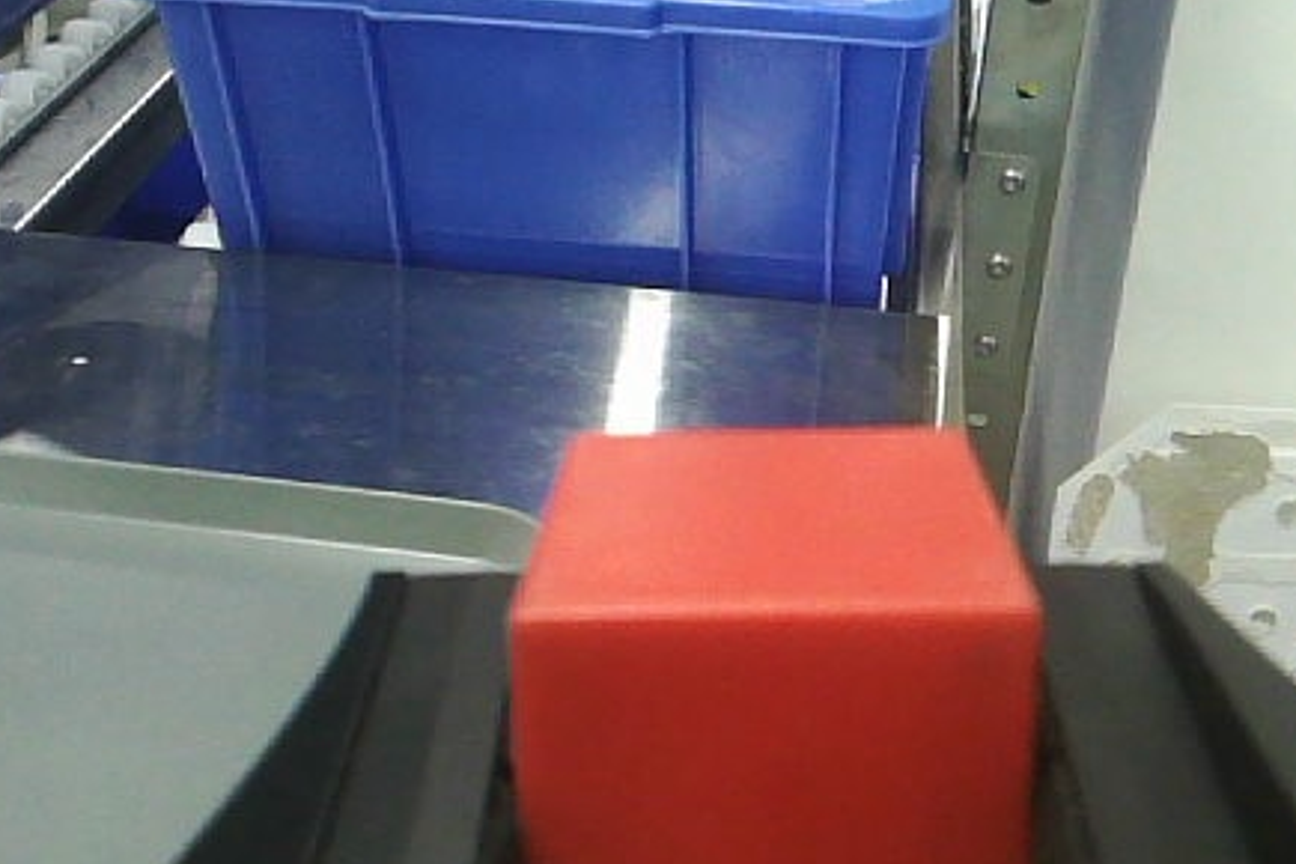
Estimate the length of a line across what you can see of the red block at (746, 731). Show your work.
Physical size ≈ 3.2 cm
Endpoints: (513, 731), (1032, 731)
Size in the image = 1032 − 513 = 519 px
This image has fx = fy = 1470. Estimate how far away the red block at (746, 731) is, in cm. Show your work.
Distance = focal length × physical size / size in the image = 1470 × 3.2 / 519 = 9.1 cm
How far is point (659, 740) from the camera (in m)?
0.092
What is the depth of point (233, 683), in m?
0.413
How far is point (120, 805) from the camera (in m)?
0.374
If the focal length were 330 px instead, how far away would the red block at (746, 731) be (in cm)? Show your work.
Distance = focal length × physical size / size in the image = 330 × 3.2 / 519 = 2.0 cm
